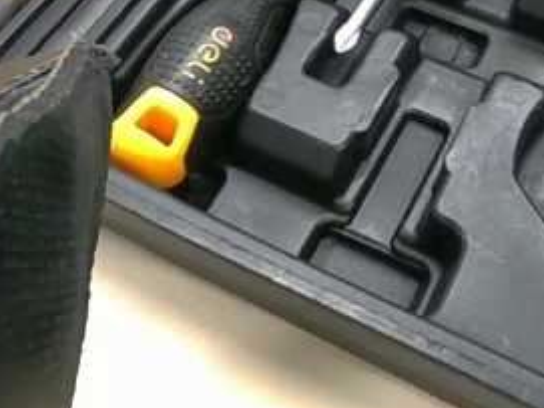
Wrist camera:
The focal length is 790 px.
Of the two, pixel [95, 101] and pixel [211, 292], the one nearest the camera is pixel [95, 101].
Relative to the camera, pixel [113, 35] sits at a depth of 0.19 m.
Pixel [145, 181] is at a depth of 0.18 m.
The photo places pixel [520, 181] at a depth of 0.19 m.
Between pixel [506, 95] and pixel [95, 101], the distance is 0.12 m.
Pixel [506, 95] has a depth from the camera of 0.19 m.
Straight-line distance, pixel [145, 181] to pixel [276, 242]: 0.03 m.
